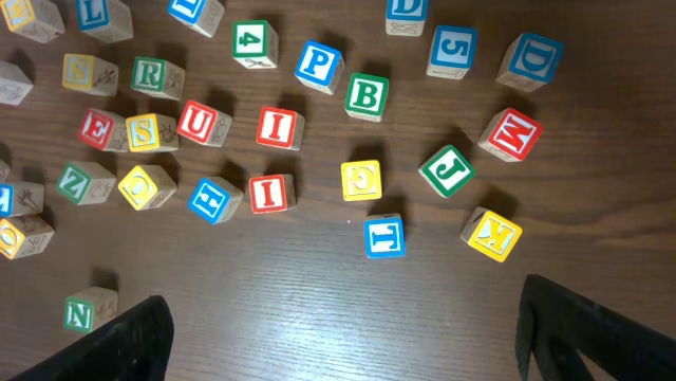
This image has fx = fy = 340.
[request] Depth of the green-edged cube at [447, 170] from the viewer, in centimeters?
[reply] ~26.0 centimeters
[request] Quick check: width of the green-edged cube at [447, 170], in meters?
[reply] ~0.031 meters
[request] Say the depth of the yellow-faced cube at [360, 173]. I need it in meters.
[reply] ~0.270 meters
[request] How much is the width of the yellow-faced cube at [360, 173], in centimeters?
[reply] ~3.0 centimeters
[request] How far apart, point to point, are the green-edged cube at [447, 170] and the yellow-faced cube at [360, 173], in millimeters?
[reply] ~66 millimeters
